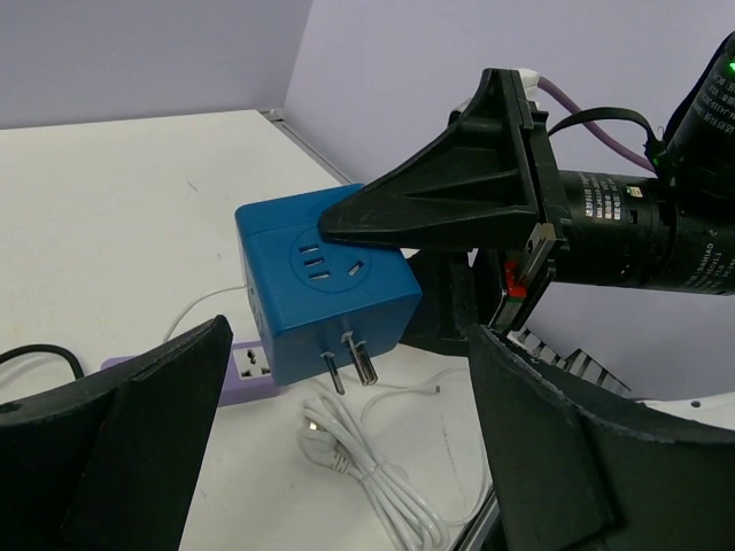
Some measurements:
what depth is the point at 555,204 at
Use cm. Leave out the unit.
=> 18.1
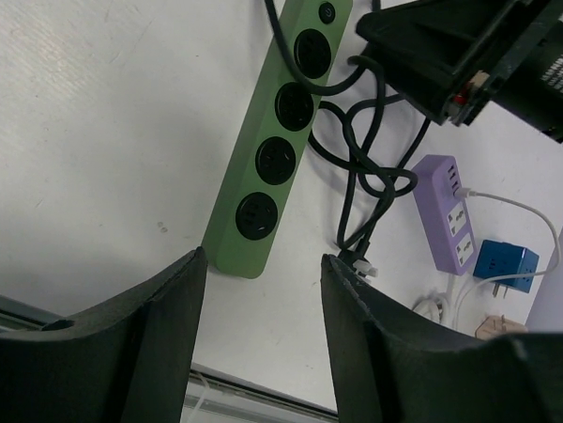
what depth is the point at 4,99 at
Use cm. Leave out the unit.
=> 20.7
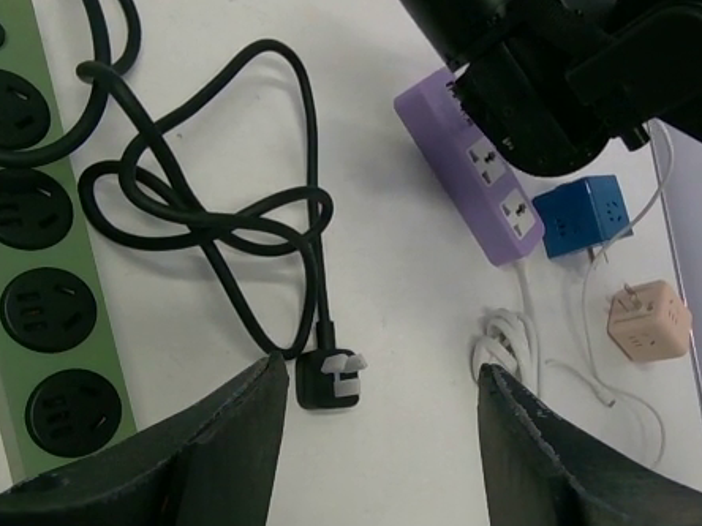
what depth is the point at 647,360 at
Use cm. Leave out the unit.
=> 58.4
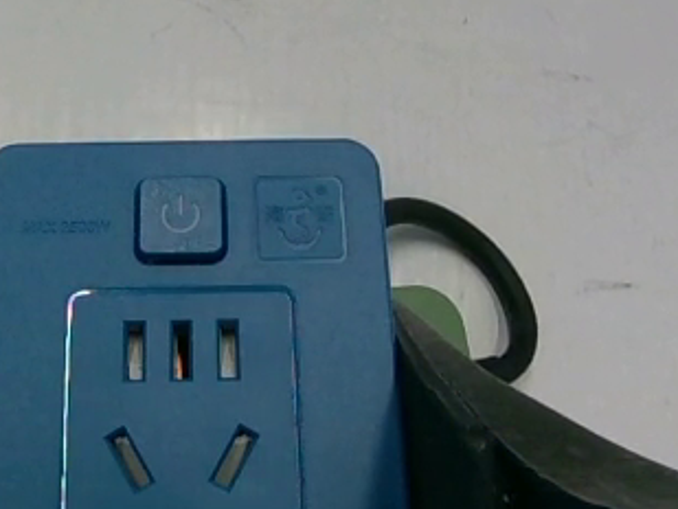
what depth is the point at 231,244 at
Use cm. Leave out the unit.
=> 11.5
